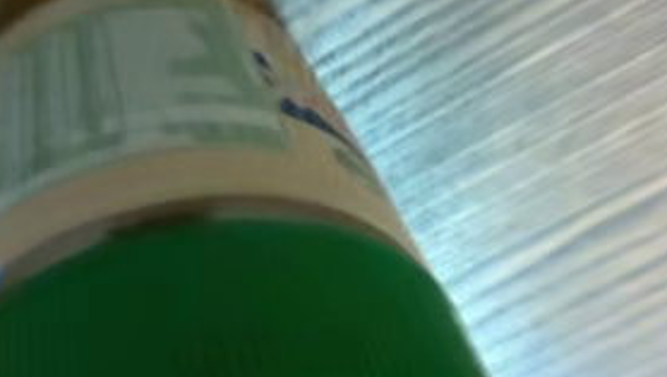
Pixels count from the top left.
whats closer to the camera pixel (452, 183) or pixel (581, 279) Pixel (452, 183).
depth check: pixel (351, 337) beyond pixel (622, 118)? No.
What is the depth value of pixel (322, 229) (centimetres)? 8.4 cm.
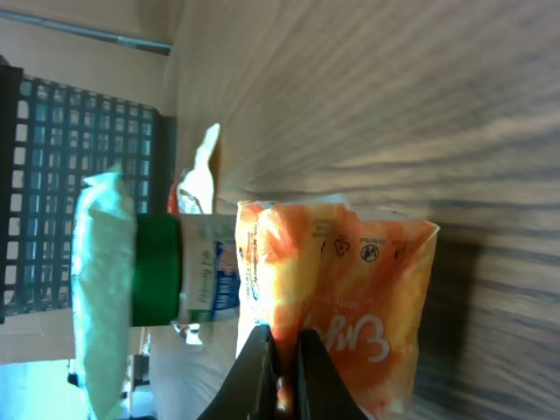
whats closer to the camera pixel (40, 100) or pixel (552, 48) Pixel (552, 48).
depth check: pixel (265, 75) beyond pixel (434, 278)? Yes.
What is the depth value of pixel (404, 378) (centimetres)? 10.3 cm.
